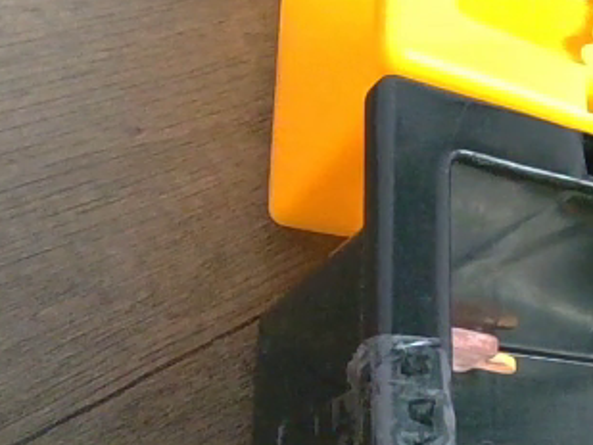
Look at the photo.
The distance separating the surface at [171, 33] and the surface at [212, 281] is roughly 6.1 cm.
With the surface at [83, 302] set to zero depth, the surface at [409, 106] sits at -5.7 cm.
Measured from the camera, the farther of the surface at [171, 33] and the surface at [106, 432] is the surface at [171, 33].
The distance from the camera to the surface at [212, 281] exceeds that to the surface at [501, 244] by 4.4 cm.
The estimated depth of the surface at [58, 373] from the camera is 14.2 cm.
